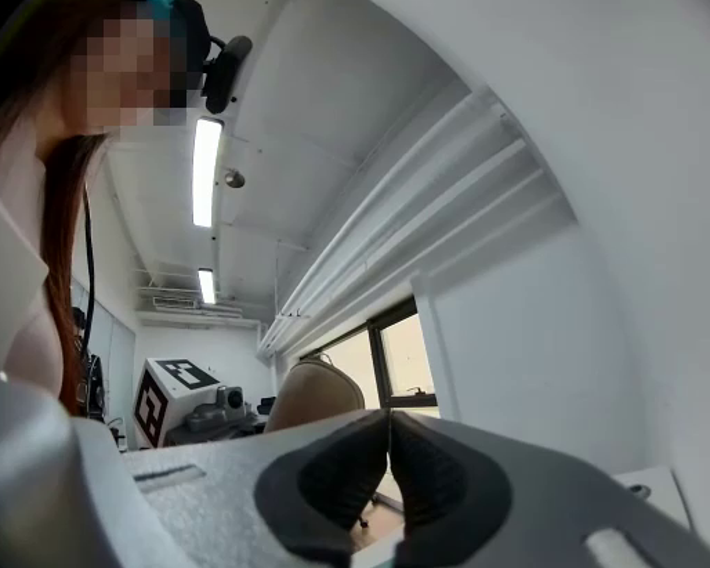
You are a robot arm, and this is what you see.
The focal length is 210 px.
| real distance the spot at x=431, y=390 to the spot at x=547, y=230 (metres) | 1.45 |
| real distance the spot at x=491, y=393 to the spot at x=241, y=141 (metres) | 2.99 |
| real distance the spot at x=413, y=371 to the spot at x=348, y=166 (metres) | 2.33 |
| the spot at x=431, y=390 camera range (metres) | 1.53 |
| measured depth of the spot at x=241, y=141 (metres) | 1.89 |
| distance from camera to the spot at x=348, y=166 (metres) | 2.32 |
| distance from camera to the spot at x=547, y=230 (metres) | 0.75 |
